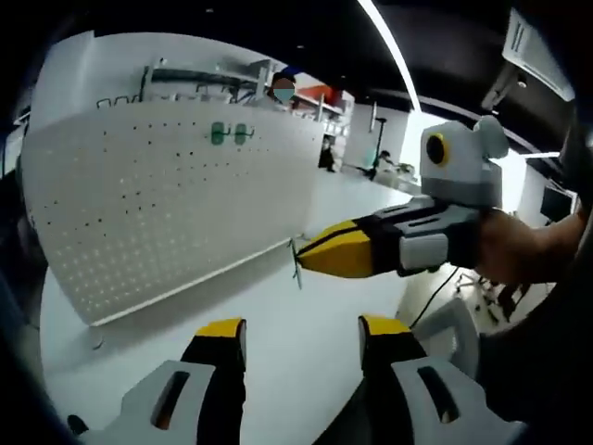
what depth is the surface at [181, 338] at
26.2cm
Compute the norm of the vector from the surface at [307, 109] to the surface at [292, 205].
360.6cm
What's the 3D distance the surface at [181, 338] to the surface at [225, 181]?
31.5cm
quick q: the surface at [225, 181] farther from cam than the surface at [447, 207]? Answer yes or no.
Yes
